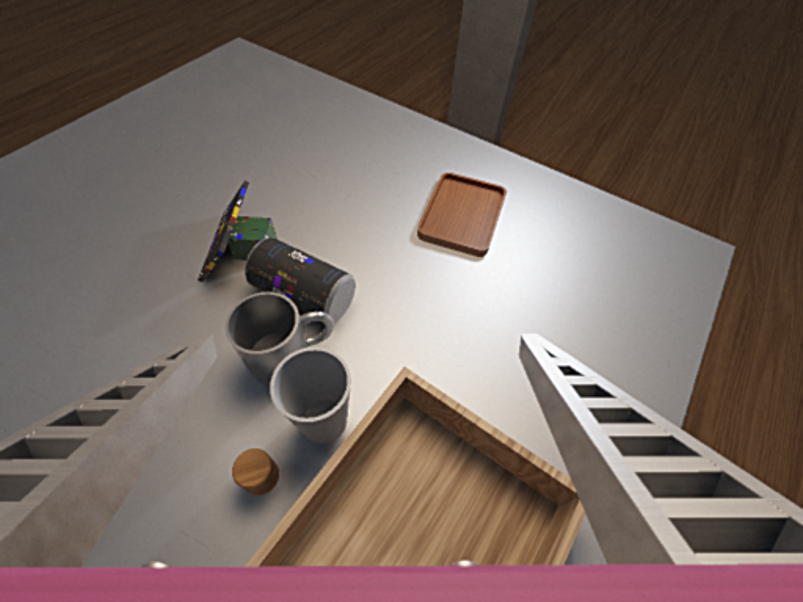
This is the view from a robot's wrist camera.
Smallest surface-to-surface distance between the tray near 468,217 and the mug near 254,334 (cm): 20 cm
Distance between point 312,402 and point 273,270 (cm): 16 cm
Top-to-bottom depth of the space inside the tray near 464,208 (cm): 1 cm
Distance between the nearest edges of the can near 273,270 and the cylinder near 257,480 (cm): 15 cm
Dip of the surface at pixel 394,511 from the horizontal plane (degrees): 0 degrees
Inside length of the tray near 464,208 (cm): 13 cm
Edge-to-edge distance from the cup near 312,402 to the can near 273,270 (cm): 8 cm
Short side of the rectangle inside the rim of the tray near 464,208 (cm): 10 cm
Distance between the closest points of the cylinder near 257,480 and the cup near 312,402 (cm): 3 cm
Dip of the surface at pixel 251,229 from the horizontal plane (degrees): 0 degrees
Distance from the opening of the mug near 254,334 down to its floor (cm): 8 cm
